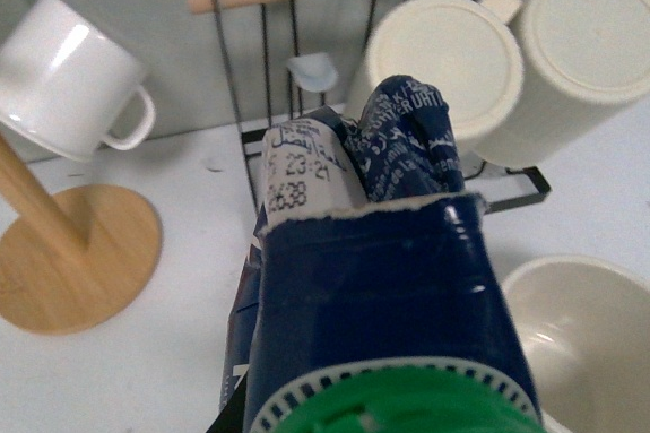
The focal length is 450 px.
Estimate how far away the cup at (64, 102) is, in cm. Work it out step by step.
Real span ≈ 6.6 cm
Endpoints: (35, 141), (112, 41)
Span in pixels = √((112 − 35)² + (141 − 41)²) = 126 px
Distance from the camera = focal length × real span / span in pixels = 450 × 6.6 / 126 = 23.6 cm
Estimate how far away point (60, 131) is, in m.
0.24
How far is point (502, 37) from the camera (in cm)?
21.4
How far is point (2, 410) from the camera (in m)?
0.28
